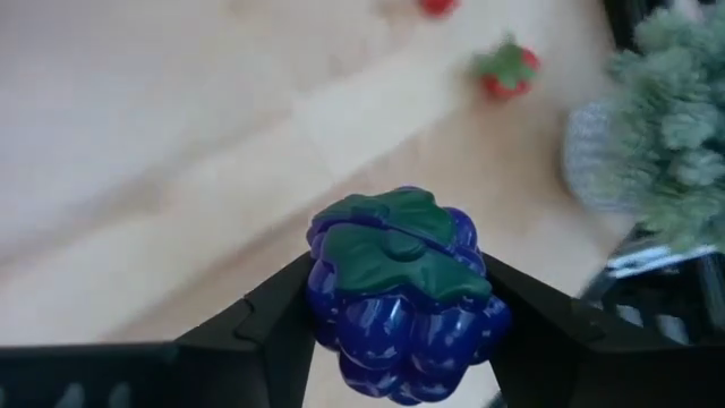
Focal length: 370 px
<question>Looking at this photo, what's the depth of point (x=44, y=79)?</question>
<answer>0.141 m</answer>
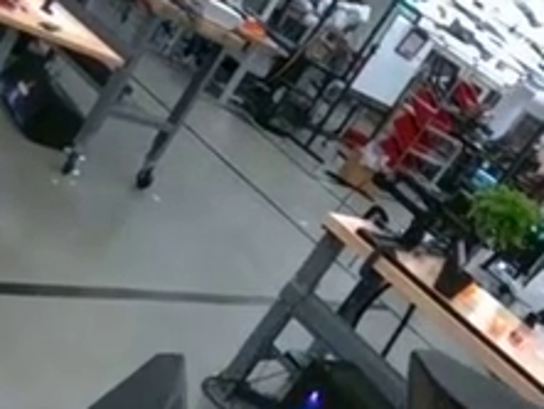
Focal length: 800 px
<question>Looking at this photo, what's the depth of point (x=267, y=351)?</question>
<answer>2.978 m</answer>
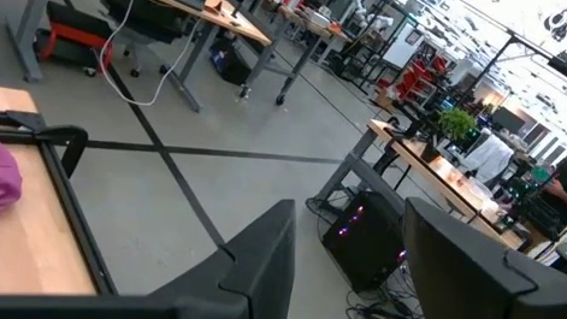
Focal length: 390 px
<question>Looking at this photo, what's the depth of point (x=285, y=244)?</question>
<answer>0.085 m</answer>
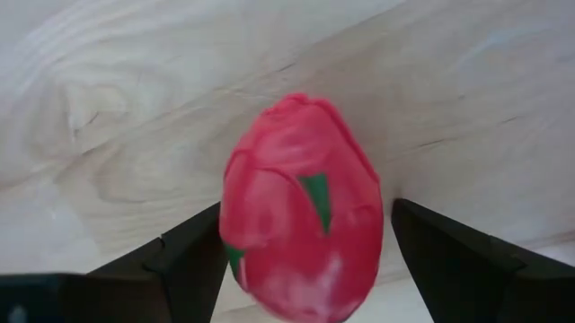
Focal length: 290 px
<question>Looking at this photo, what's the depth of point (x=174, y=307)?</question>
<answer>0.063 m</answer>
